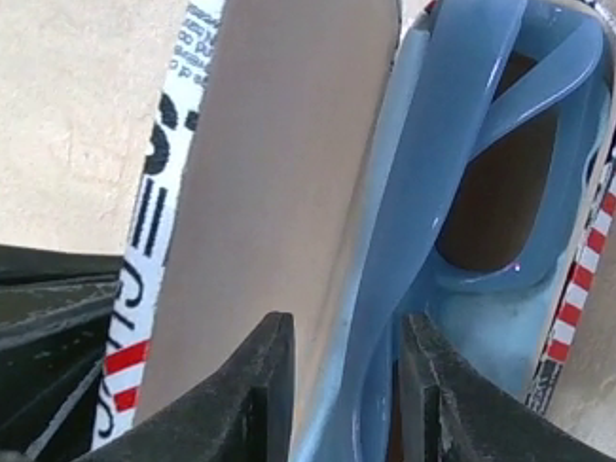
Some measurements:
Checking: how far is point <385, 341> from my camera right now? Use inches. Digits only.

6.7

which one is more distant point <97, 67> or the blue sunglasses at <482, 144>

point <97, 67>

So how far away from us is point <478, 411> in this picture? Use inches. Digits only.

3.6

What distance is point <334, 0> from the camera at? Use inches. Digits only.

5.8

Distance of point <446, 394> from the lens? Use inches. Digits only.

3.8

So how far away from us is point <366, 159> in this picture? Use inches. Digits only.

6.6

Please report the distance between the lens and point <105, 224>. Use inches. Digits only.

10.3

